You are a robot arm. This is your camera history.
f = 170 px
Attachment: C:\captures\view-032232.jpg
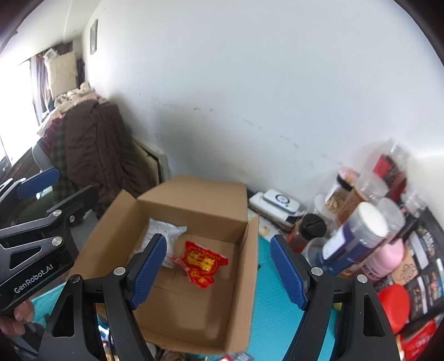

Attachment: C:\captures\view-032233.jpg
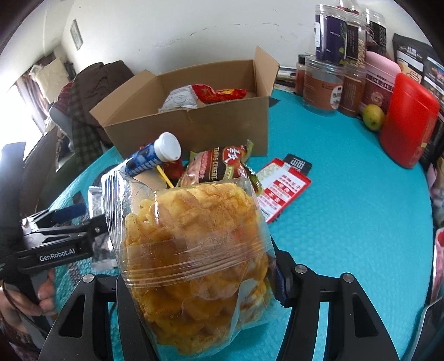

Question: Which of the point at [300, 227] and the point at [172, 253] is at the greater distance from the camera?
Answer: The point at [300, 227].

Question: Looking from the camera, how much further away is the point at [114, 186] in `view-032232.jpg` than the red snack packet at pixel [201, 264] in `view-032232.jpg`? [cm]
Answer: About 38.7 cm.

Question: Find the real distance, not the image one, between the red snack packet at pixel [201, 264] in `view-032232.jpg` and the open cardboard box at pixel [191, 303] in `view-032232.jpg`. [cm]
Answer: About 7.9 cm.

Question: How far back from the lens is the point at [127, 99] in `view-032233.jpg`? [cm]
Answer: About 24.9 cm.

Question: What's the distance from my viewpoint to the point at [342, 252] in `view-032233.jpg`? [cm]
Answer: About 13.1 cm.

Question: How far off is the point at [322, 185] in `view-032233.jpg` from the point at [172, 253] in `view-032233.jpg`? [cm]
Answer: About 19.0 cm.

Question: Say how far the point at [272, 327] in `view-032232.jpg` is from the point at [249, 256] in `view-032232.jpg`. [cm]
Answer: About 16.4 cm.

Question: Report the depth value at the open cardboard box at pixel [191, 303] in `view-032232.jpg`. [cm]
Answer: About 26.2 cm.

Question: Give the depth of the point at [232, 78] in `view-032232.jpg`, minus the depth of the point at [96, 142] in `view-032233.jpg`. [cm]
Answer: -22.5 cm.

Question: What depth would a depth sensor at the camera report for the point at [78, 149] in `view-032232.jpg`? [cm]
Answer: About 49.5 cm.

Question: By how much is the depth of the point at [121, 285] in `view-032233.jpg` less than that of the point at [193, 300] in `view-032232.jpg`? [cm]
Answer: 20.6 cm.

